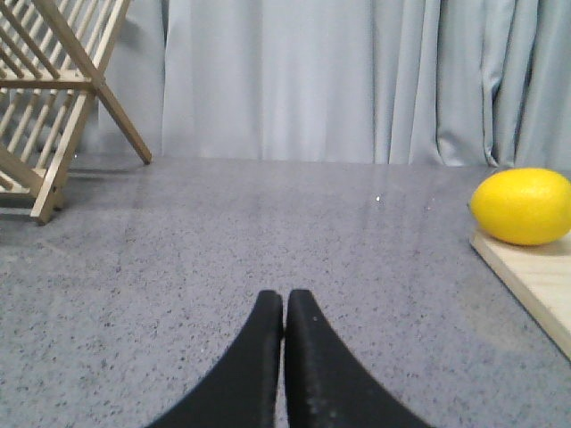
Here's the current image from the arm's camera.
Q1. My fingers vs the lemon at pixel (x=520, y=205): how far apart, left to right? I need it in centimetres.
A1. 20 cm to the right

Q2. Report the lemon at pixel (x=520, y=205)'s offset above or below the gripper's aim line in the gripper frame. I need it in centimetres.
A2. 6 cm down

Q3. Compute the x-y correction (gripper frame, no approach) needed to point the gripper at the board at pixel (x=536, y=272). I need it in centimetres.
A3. 20 cm to the right and 11 cm down

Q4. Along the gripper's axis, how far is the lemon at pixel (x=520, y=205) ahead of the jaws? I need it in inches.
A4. around 10 in

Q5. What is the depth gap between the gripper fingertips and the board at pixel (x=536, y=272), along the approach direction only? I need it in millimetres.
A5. around 205 mm

